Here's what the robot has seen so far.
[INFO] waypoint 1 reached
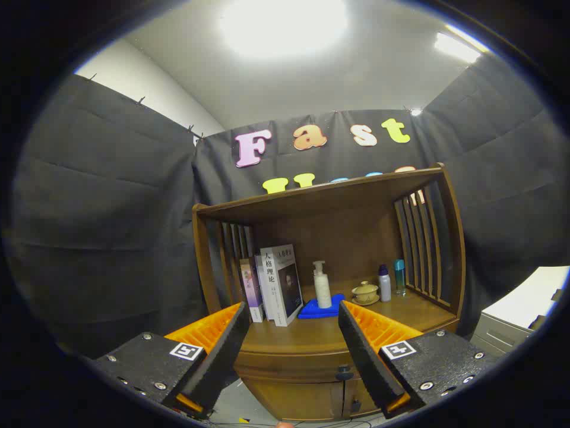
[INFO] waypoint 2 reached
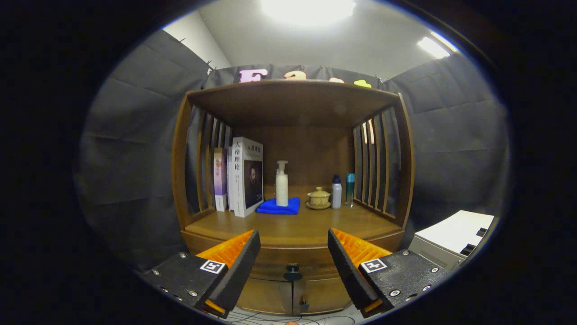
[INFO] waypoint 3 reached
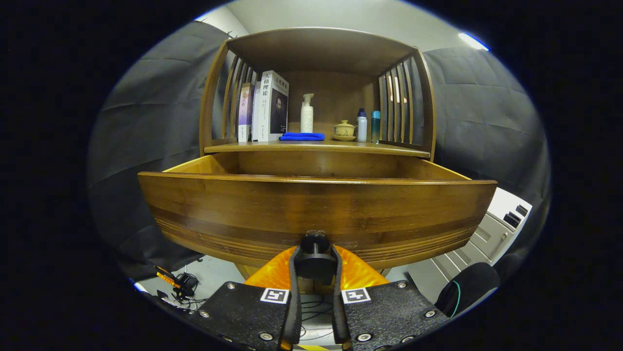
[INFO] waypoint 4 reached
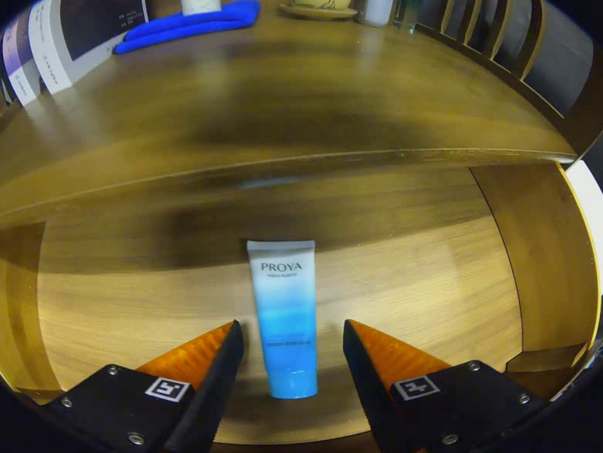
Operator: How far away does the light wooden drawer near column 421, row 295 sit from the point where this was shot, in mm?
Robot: 184
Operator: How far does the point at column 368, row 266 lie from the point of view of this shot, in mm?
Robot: 189
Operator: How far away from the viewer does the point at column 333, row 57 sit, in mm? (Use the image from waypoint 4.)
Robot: 120
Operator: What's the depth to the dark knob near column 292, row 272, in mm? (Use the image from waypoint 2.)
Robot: 242
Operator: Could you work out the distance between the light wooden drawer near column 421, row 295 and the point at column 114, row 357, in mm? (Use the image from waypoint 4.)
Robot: 257
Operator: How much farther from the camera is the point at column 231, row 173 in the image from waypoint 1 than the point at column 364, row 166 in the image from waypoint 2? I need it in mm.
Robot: 773
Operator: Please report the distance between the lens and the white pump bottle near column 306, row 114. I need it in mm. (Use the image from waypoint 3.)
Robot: 502
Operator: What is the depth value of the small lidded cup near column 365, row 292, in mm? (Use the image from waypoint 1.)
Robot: 492
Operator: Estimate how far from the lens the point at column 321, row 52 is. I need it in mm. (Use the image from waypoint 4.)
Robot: 123
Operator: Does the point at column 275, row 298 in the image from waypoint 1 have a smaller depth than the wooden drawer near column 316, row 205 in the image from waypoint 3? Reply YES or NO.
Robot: NO.
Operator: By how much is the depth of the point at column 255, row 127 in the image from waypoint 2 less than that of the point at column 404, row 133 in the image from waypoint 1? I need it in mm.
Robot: 596
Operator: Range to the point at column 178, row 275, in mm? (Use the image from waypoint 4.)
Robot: 166
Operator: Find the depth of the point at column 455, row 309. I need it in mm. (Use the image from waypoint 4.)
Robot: 181
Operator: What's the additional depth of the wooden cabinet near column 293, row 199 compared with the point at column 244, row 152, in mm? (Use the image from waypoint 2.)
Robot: 147
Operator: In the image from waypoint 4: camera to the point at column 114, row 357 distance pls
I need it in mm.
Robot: 130
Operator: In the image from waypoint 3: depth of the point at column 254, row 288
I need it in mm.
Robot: 66
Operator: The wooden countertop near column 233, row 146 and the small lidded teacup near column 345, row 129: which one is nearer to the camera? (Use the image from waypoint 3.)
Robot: wooden countertop
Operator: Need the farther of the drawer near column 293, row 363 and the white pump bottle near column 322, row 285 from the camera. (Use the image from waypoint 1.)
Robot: white pump bottle
